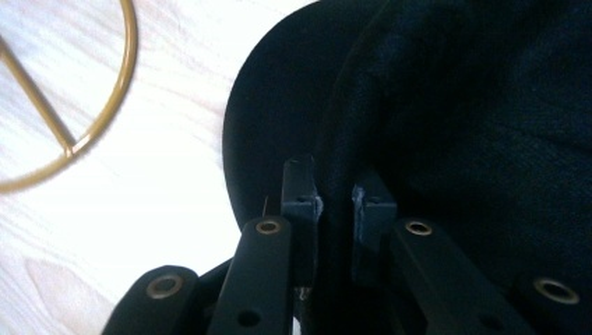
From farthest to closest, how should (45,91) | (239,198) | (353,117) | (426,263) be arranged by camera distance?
(45,91), (239,198), (353,117), (426,263)

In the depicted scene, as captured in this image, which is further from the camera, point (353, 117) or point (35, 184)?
point (35, 184)

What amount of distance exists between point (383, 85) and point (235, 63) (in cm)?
10.0

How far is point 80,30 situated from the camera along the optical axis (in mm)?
178

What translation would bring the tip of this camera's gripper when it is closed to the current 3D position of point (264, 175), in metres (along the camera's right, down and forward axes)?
(-0.024, -0.003, 0.036)

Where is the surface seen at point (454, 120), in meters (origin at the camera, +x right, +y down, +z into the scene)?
(0.071, -0.021, 0.135)

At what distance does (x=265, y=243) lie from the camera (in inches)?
2.66

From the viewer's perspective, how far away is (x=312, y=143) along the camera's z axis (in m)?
0.147

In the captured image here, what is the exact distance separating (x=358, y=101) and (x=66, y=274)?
170mm

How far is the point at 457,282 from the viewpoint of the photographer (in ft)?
0.182

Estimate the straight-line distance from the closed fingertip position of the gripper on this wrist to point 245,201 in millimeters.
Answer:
49

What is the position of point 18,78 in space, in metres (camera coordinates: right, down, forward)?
(-0.158, -0.050, 0.172)

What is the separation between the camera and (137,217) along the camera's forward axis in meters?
0.157

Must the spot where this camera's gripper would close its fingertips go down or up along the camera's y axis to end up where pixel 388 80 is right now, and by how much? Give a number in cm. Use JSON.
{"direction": "up", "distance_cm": 3.3}

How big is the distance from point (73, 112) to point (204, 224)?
0.101m

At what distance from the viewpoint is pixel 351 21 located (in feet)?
0.499

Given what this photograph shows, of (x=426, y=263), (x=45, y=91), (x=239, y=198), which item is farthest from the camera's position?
(x=45, y=91)

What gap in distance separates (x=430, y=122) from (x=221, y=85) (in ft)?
0.351

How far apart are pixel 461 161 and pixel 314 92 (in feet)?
0.242

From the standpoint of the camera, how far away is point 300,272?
8.3cm

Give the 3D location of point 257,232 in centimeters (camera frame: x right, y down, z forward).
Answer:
(-0.9, 1.5, 7.1)

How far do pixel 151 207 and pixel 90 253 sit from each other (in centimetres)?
4.0

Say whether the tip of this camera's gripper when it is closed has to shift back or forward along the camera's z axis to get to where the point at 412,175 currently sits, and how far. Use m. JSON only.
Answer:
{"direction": "forward", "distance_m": 0.020}

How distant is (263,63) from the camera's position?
0.158 m

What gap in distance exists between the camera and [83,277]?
15.5 centimetres

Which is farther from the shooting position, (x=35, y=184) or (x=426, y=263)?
(x=35, y=184)

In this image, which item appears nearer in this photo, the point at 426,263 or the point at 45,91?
the point at 426,263
